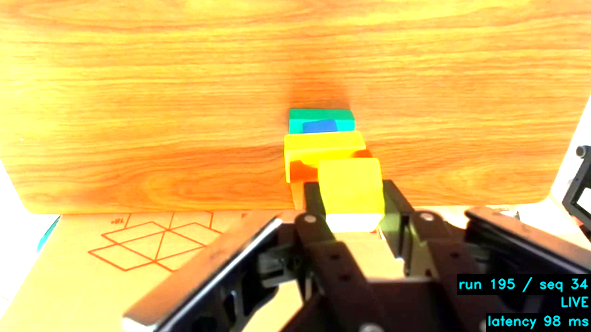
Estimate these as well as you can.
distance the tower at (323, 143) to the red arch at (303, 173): 3 cm
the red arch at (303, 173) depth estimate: 24 cm
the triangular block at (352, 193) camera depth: 16 cm
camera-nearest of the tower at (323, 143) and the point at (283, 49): the tower at (323, 143)
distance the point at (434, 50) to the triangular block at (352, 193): 21 cm
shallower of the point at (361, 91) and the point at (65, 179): the point at (361, 91)
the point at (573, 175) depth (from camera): 129 cm
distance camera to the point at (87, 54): 30 cm
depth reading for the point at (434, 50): 30 cm
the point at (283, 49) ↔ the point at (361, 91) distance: 8 cm
